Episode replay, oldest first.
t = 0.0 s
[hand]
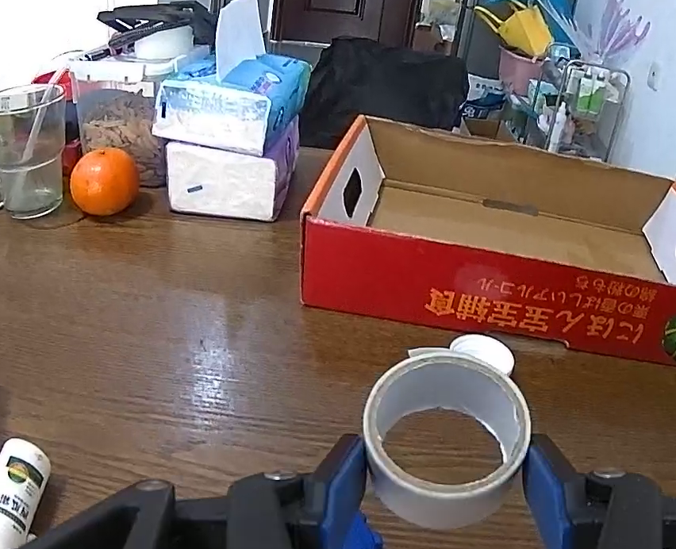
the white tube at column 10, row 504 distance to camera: 23 centimetres
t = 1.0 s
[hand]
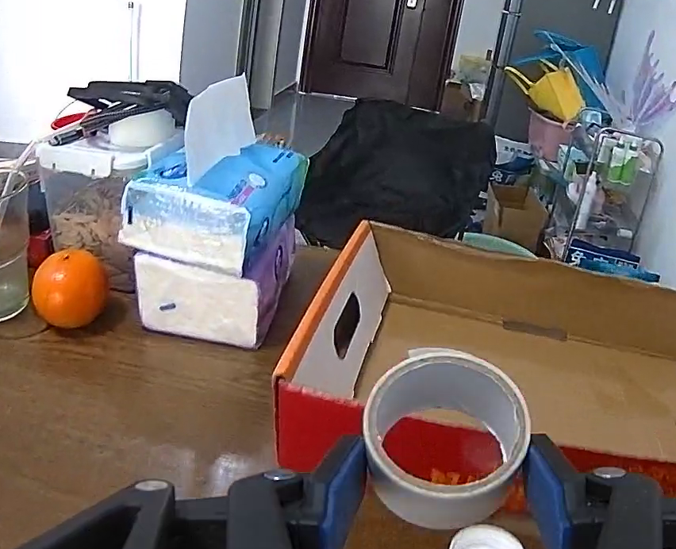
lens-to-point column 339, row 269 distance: 41 centimetres
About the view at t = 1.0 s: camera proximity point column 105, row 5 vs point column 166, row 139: point column 166, row 139
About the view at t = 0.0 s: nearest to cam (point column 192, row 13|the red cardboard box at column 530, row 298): the red cardboard box at column 530, row 298
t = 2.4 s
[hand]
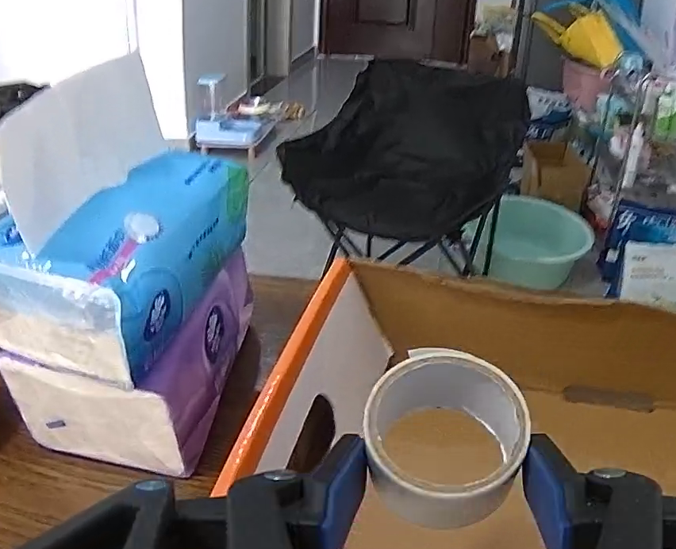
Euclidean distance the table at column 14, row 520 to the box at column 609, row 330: 33 centimetres
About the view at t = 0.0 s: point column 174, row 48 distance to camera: 51 centimetres
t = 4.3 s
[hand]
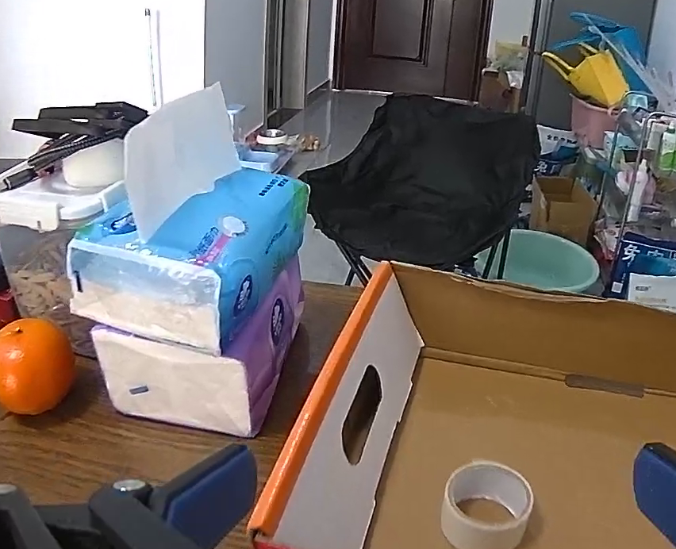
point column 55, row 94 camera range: 266 centimetres
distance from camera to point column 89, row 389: 38 centimetres
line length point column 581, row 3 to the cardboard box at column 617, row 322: 260 centimetres
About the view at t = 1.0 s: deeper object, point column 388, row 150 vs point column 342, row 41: point column 342, row 41
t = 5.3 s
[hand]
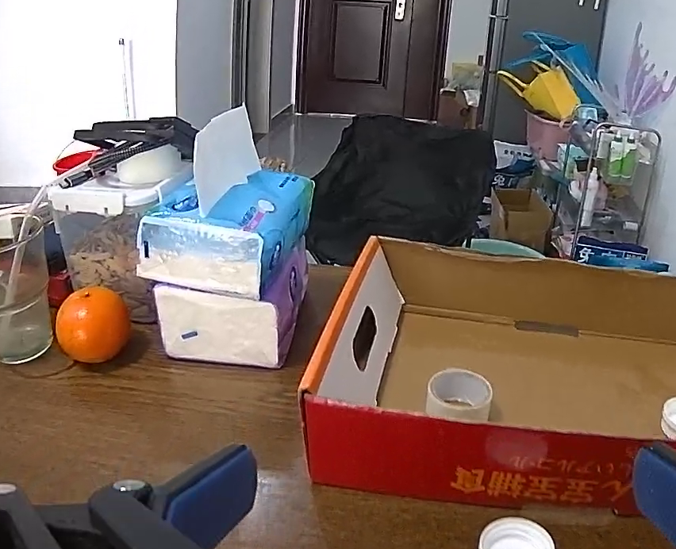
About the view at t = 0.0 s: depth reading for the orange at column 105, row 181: 48 centimetres
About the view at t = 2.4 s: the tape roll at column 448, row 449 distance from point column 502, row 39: 377 centimetres
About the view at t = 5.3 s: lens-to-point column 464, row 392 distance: 41 centimetres
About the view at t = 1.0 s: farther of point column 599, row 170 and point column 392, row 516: point column 599, row 170
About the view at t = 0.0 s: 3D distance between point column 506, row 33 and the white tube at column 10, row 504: 274 centimetres
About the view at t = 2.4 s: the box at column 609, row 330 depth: 29 centimetres
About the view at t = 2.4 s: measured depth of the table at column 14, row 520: 25 centimetres
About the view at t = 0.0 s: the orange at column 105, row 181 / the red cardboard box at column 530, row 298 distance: 36 centimetres
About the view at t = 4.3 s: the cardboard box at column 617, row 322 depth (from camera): 35 centimetres
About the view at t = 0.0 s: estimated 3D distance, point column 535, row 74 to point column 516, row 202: 202 centimetres
